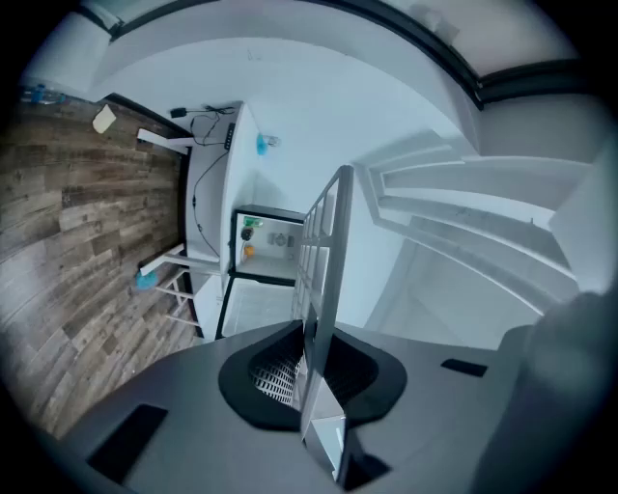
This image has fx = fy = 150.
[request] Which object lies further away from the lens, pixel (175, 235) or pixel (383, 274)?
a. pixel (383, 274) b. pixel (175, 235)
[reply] a. pixel (383, 274)
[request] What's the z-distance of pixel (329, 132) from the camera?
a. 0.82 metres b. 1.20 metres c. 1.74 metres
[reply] a. 0.82 metres
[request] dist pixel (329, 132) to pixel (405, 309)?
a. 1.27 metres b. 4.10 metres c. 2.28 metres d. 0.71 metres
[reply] c. 2.28 metres
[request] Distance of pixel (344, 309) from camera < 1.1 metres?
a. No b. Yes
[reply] a. No
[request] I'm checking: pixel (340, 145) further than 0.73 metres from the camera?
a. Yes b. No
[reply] a. Yes
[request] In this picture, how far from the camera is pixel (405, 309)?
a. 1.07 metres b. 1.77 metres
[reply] b. 1.77 metres
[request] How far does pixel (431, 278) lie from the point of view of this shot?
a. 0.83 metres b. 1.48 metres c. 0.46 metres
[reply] b. 1.48 metres
